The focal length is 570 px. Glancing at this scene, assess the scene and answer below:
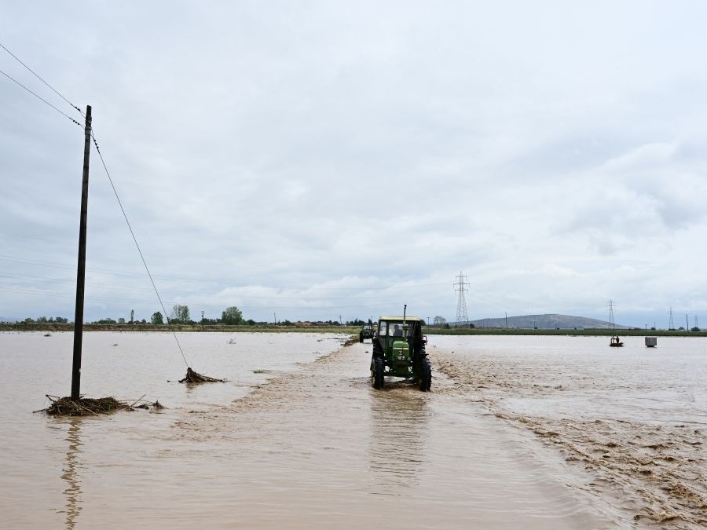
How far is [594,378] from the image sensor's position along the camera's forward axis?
92.2 feet

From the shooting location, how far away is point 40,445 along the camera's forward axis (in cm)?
1016

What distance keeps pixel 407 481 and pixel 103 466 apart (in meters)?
4.70

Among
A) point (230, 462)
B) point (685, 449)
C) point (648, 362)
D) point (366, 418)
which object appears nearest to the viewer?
point (230, 462)

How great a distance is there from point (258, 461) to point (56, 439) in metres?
4.74

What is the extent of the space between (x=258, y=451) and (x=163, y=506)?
340 centimetres

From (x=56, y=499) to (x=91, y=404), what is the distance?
8.48 m

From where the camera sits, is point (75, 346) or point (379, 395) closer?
point (75, 346)

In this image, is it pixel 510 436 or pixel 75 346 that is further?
pixel 75 346

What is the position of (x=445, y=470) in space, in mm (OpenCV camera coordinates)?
(1404, 3181, 8855)

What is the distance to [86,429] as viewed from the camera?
1209cm

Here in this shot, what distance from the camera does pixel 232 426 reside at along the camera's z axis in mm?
12546

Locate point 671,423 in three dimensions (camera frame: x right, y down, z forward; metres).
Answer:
(7.58, 3.83, 14.25)

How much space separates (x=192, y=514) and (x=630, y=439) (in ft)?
30.4

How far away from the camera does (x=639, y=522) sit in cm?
647

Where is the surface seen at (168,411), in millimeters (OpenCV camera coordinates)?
(-5063, 4034, 15087)

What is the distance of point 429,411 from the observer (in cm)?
1552

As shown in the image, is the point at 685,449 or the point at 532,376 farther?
the point at 532,376

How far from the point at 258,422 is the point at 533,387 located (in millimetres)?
13680

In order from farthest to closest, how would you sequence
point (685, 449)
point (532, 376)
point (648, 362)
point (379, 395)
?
point (648, 362)
point (532, 376)
point (379, 395)
point (685, 449)

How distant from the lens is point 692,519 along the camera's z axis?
6625 millimetres

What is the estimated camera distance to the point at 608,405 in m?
17.6

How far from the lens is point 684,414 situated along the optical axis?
1604cm
